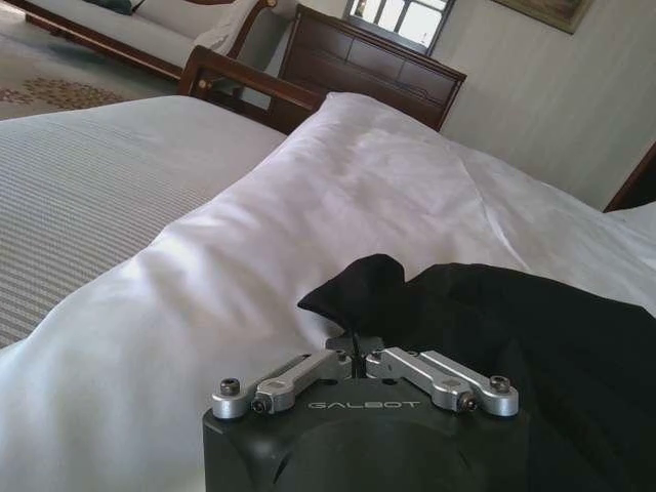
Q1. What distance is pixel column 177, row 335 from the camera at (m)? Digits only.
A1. 0.182

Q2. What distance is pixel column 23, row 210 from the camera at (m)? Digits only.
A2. 0.489

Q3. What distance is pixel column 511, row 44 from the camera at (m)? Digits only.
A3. 2.865

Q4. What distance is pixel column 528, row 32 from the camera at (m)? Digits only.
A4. 2.824

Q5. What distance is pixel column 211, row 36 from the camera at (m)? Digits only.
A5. 2.582

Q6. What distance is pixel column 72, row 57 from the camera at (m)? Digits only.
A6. 2.749

